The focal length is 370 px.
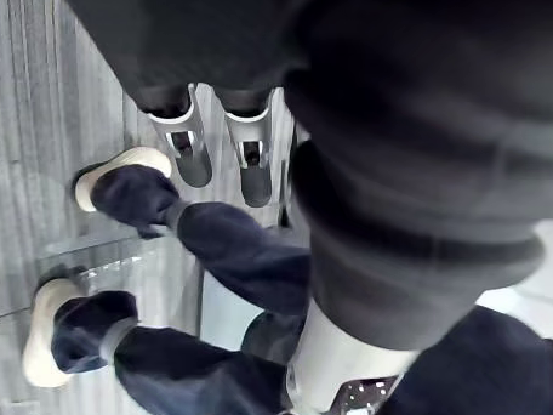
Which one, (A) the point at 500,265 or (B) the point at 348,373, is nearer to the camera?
(A) the point at 500,265

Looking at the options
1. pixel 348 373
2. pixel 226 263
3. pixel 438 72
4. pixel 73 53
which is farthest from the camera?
pixel 73 53

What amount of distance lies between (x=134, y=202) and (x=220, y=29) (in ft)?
1.879

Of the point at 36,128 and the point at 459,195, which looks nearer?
the point at 459,195

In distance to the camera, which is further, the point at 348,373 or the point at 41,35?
the point at 41,35

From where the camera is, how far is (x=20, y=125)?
636 millimetres

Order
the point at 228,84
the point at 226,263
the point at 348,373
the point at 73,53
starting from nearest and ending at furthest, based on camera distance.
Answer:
the point at 228,84, the point at 348,373, the point at 226,263, the point at 73,53

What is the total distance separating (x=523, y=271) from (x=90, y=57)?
0.780 meters

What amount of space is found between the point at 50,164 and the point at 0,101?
0.381 feet

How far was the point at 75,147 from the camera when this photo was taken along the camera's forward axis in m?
0.717

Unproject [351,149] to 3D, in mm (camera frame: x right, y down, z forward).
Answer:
(15, -11, 73)

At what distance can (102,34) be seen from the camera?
0.094 meters

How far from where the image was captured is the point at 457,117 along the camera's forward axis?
6.2 cm

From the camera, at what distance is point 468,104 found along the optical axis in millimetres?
61

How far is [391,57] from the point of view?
0.210ft

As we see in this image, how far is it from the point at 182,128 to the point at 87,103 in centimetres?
67.1

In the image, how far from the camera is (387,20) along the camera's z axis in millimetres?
64

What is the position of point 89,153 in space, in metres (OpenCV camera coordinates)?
(-0.353, -0.098, 0.738)

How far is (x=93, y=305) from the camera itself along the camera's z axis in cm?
62.8

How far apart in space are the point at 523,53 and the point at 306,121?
4.0 cm

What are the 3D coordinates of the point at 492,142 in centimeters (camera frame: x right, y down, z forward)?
(3.7, -1.1, 6.2)

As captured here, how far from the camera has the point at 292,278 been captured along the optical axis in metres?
0.527
